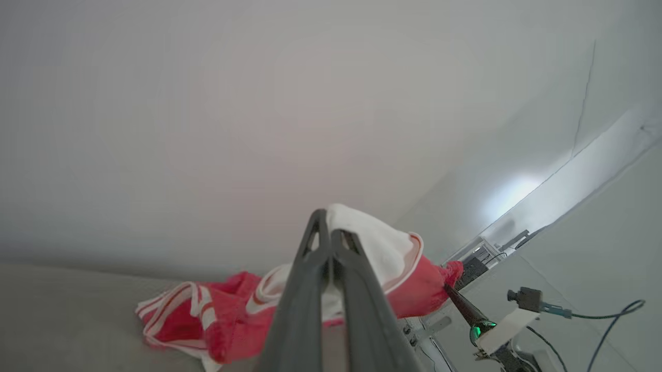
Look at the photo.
Query: distance from camera to the spot at pixel (x=130, y=231), in cm?
Result: 33.8cm
Query: The spot at pixel (x=135, y=176) — depth, in cm?
Result: 29.8cm
Query: I'm wondering how far the spot at pixel (x=135, y=176) is from the spot at pixel (x=130, y=231). (in cm)
Result: 9.3cm
Query: Estimate the camera's range to the spot at pixel (x=74, y=215). (in cm)
Result: 29.3cm
Query: The spot at pixel (x=121, y=181) from the spot at pixel (x=65, y=216), distance, in cm?
Result: 7.8cm
